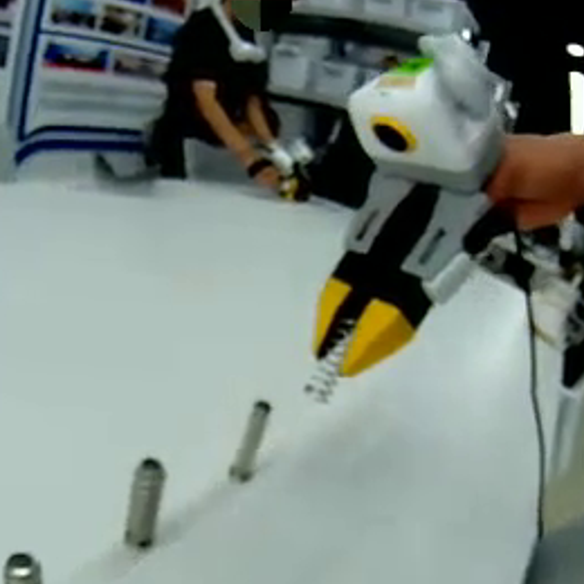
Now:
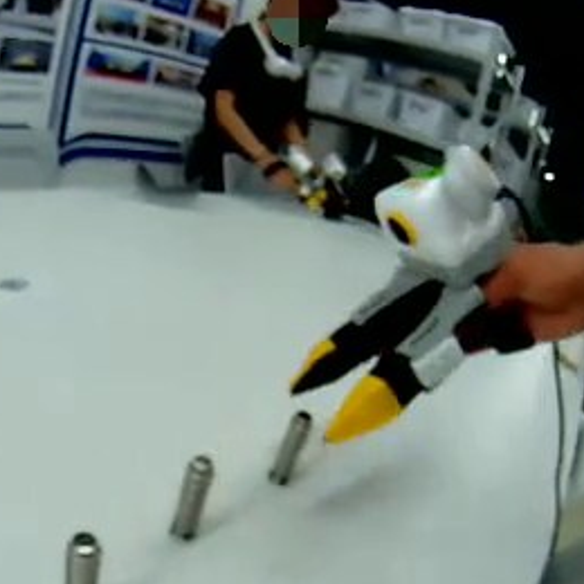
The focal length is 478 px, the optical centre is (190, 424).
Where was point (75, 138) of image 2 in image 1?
[33, 131]
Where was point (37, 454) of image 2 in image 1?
out of view
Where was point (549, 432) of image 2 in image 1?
[527, 407]
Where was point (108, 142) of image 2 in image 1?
[67, 134]
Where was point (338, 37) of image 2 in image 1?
[299, 18]
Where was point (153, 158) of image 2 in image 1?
[113, 148]
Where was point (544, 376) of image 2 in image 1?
[522, 344]
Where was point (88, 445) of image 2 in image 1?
[38, 450]
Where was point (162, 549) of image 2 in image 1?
[117, 559]
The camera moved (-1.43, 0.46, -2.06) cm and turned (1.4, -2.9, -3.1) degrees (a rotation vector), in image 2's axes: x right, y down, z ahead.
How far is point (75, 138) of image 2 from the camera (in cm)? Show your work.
Match in image 1: (33, 131)
Lens distortion: too large to triangulate
Depth by eye ≈ 201.6 cm
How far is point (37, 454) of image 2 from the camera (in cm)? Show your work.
Match in image 1: out of view, so can't triangulate
Depth by eye ≈ 31.1 cm
